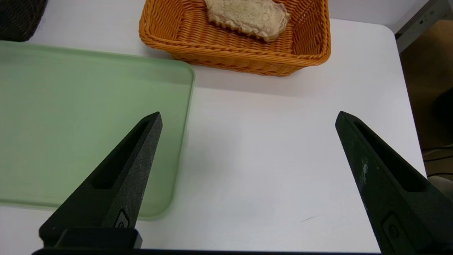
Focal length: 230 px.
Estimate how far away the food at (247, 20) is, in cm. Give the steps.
Physical size ≈ 14.5 cm
Opposite edges: (209, 20), (288, 20)
Apparent size = 288 − 209 = 79 px
Distance from the camera = focal length × physical size ÷ apparent size = 230 × 14.5 ÷ 79 = 42.2 cm
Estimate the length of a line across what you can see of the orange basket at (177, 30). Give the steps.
Physical size ≈ 28.9 cm
Opposite edges: (141, 38), (330, 38)
Apparent size = 330 − 141 = 189 px
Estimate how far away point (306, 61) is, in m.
0.34
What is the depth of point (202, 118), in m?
0.39
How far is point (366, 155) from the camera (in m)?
0.09
